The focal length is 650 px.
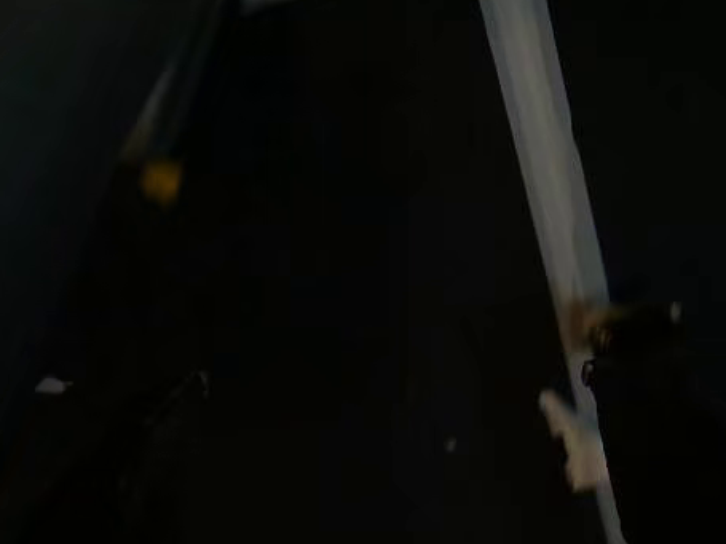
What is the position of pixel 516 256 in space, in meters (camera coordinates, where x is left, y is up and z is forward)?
(-0.145, 0.015, 0.629)

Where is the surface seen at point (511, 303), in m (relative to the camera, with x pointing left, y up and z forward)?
(-0.146, -0.032, 0.649)

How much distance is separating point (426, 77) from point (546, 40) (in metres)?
0.105

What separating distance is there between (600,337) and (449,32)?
333 millimetres

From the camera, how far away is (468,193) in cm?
59.4

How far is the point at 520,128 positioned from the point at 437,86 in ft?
0.276

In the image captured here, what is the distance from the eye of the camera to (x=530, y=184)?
0.599 m

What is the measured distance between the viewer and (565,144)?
0.591 meters

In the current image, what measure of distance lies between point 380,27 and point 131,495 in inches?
19.92

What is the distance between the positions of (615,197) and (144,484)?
0.610 meters

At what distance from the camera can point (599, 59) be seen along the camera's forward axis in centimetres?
57.0

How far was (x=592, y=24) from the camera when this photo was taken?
559 mm

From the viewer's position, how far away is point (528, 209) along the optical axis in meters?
0.610

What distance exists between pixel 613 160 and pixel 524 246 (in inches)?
4.34

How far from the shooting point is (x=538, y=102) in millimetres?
572

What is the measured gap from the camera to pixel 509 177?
23.42 inches

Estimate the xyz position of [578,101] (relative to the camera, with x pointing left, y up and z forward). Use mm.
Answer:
(-186, 148, 578)

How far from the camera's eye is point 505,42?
548 mm
